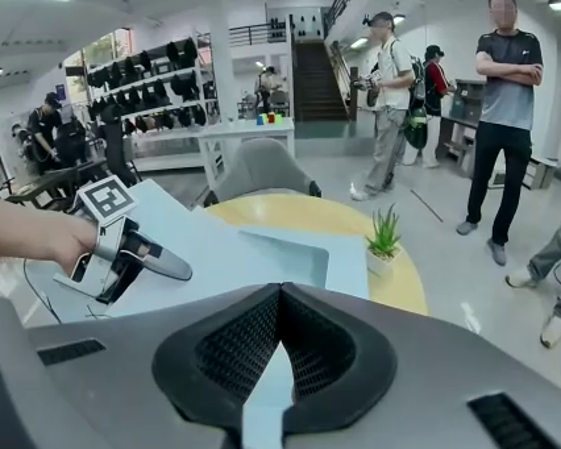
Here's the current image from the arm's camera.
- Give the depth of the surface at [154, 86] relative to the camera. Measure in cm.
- Approximately 197.1 centimeters
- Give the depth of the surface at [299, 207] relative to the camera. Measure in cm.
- Approximately 56.5 centimeters
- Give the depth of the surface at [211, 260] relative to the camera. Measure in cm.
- Approximately 33.8 centimeters
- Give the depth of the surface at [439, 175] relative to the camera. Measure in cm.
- Approximately 205.4 centimeters
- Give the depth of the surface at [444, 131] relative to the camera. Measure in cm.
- Approximately 231.1 centimeters
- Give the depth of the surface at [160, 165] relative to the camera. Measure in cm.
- Approximately 268.7 centimeters
